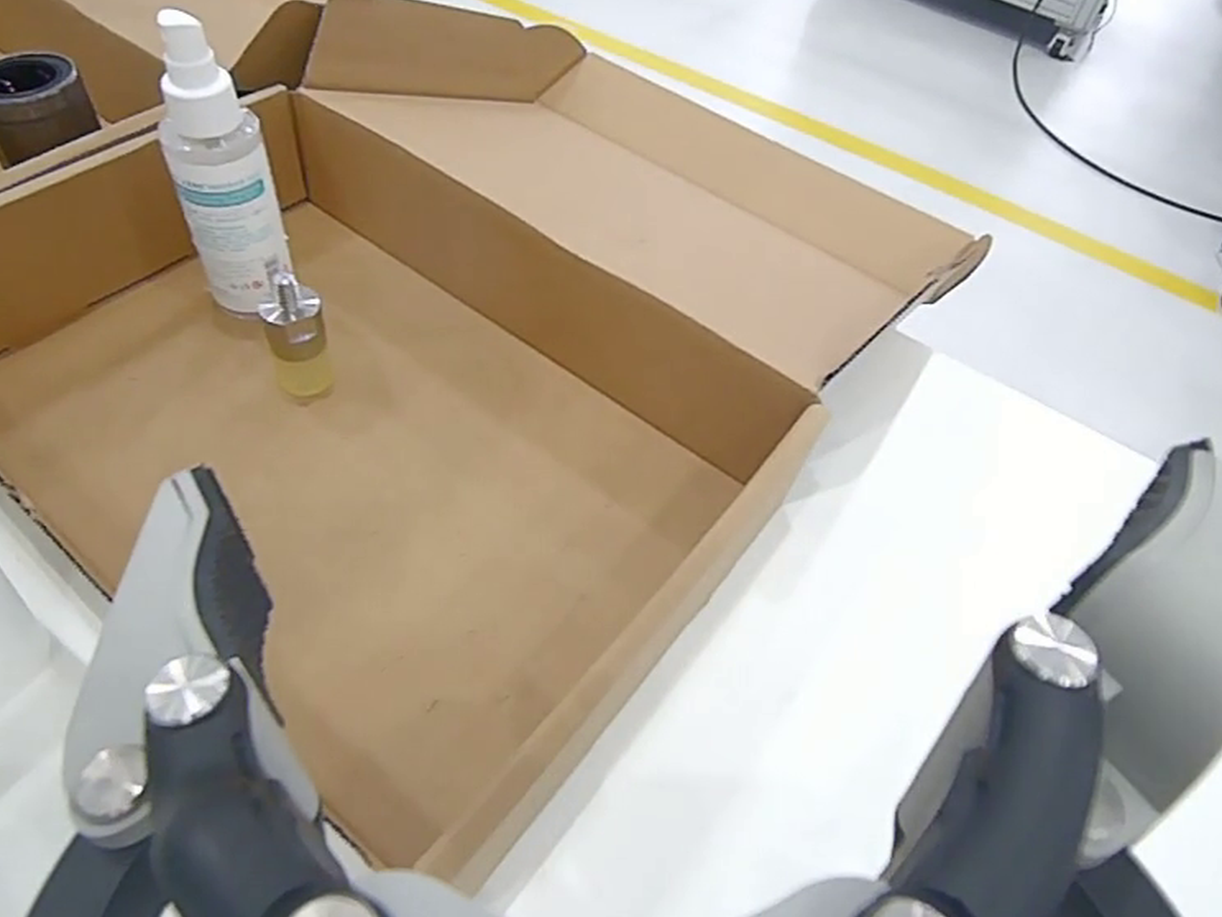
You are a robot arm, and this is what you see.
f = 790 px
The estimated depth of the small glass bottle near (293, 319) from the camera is 33 cm.
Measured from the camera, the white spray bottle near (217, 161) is 32 cm away.
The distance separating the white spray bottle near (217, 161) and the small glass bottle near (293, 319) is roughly 7 cm.
